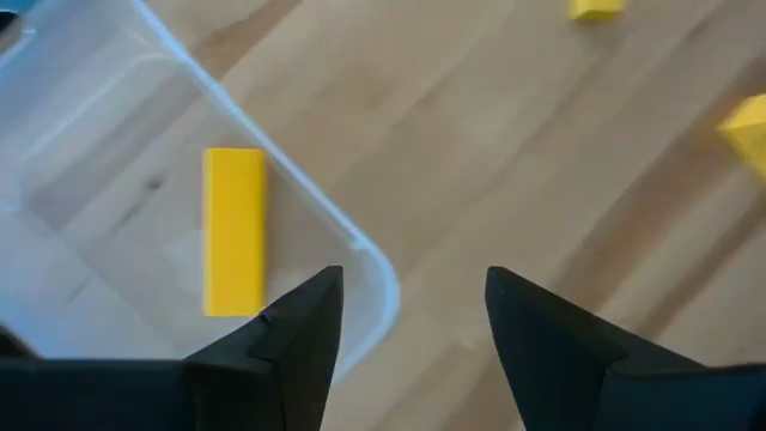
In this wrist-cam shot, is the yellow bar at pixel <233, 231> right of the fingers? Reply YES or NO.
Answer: NO.
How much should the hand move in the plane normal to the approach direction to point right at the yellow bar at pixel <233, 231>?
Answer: Left 9.2 cm / down 2.1 cm.
